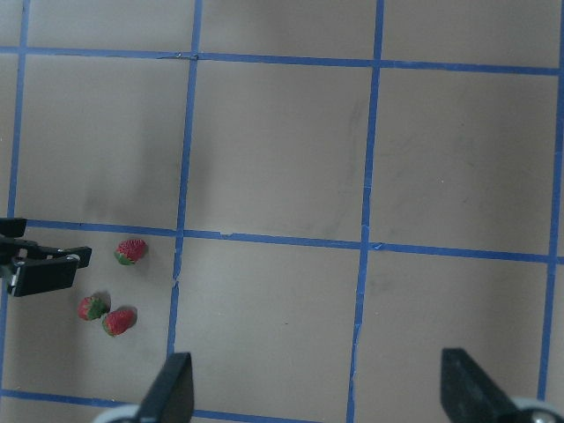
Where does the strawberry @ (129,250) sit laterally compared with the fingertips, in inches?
left: 8
